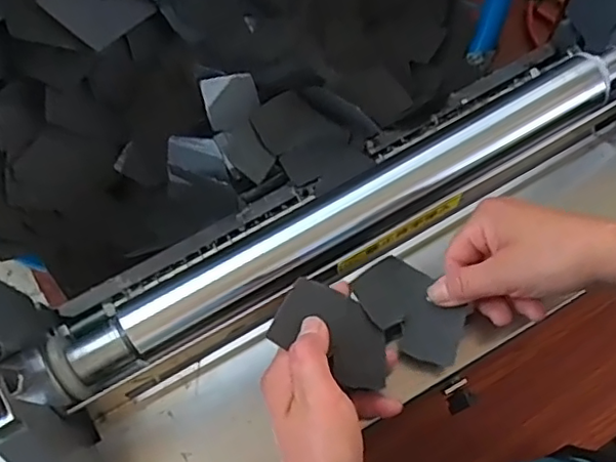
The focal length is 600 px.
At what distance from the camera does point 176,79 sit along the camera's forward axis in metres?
0.56

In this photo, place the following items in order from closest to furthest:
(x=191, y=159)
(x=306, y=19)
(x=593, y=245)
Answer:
(x=593, y=245) < (x=191, y=159) < (x=306, y=19)

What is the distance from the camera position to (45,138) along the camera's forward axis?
540 mm

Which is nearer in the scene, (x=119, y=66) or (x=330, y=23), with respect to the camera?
(x=119, y=66)

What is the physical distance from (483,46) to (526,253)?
32.2cm

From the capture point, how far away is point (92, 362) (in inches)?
15.64

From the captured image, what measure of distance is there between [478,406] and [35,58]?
0.51 meters

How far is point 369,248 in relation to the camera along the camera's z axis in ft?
1.36

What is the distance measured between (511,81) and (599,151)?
0.370 ft

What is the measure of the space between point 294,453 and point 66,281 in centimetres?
28.8

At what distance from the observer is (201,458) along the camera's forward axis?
0.40 meters

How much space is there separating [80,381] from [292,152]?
0.828ft

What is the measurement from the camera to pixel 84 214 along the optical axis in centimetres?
55.8

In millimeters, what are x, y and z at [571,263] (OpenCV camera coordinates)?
(152, 19, 335)

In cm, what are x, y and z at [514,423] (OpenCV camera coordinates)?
(21.5, 20.0, 58.9)

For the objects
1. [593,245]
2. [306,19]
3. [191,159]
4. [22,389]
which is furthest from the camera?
[306,19]

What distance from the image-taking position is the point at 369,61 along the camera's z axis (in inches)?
23.64

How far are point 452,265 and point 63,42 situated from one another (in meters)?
0.34

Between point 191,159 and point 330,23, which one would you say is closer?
point 191,159

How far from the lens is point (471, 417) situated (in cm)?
60.4

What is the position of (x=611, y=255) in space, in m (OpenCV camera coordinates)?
(0.173, 0.014, 0.330)

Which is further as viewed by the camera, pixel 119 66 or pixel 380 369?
pixel 119 66

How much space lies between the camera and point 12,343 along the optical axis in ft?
1.26
